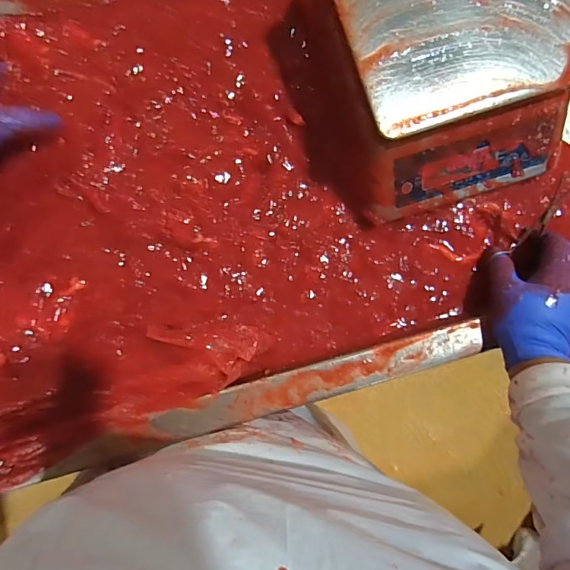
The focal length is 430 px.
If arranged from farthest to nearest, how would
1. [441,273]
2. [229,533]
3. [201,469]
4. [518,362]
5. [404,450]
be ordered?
[404,450], [441,273], [518,362], [201,469], [229,533]

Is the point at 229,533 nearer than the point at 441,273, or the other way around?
the point at 229,533

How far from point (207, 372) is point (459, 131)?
354mm

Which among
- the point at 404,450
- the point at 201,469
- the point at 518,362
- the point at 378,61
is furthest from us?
the point at 404,450

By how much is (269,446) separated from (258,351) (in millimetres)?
101

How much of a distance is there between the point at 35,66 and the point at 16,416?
0.37 meters

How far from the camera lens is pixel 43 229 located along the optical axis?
1.434ft

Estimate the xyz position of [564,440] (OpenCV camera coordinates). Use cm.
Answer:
(22.7, 12.5, 35.2)

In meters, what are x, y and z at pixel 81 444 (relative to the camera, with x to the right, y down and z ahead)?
(-0.207, 0.161, 0.454)

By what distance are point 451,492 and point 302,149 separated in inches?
47.25

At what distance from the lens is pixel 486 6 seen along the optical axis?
15.11 inches

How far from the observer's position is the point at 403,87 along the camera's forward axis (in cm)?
38.0

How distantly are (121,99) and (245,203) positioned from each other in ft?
0.58

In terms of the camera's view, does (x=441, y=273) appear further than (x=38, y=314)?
Yes

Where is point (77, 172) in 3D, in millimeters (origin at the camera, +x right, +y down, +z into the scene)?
(-215, -117, 440)

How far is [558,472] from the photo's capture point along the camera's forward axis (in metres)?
0.34

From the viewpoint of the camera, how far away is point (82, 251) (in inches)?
17.50

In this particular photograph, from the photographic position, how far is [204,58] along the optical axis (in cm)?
47.4

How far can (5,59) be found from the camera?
1.457ft

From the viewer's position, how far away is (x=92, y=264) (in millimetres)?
447

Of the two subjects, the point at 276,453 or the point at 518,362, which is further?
the point at 518,362

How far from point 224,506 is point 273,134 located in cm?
37.7

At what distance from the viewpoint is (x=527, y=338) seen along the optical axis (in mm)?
439
